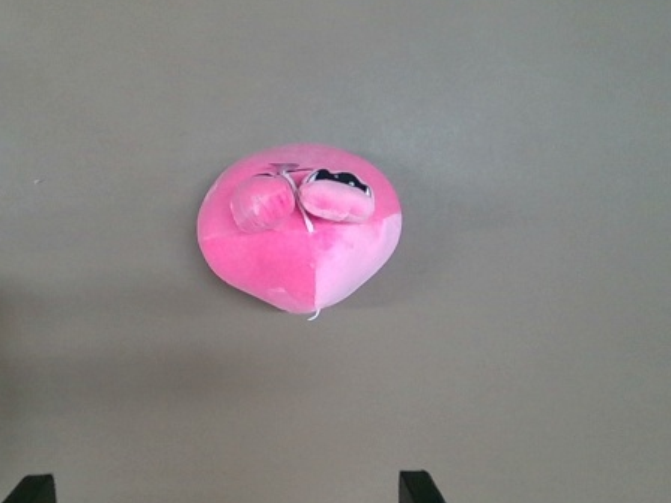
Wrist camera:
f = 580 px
Based on this photo, what's the distance between the hot-pink plush toy at (298, 222) and the black-and-white spotted eye at (348, 178) (metres)? Reply in plain English.

Roughly 0.051m in a straight line.

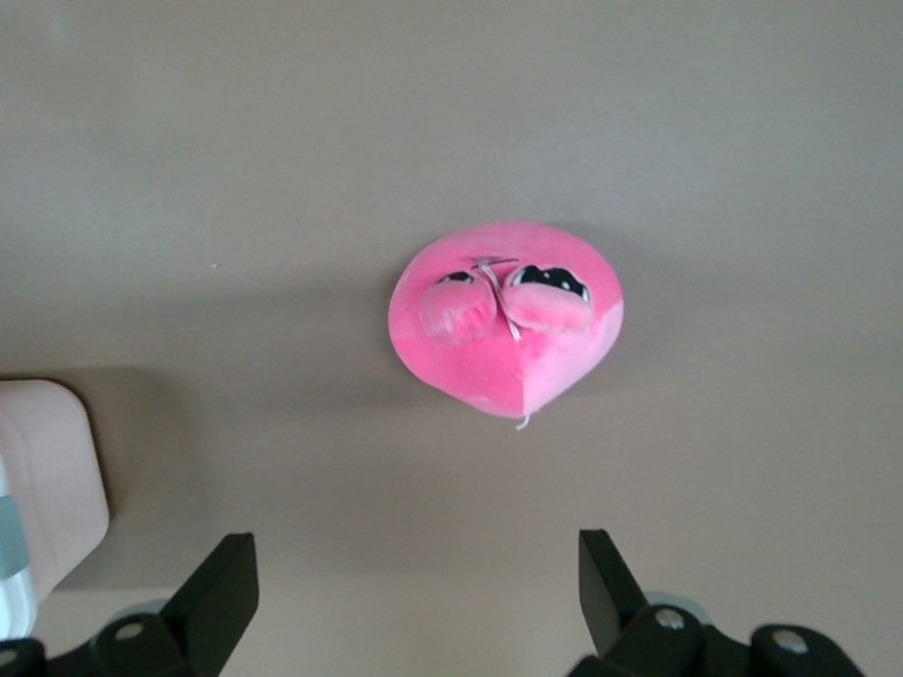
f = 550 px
Based on this photo, what's the distance between the hot-pink plush toy at (505, 310) and the black-and-white spotted eye at (559, 278) (metres)? Reply in plain English.

Roughly 0.040m in a straight line.

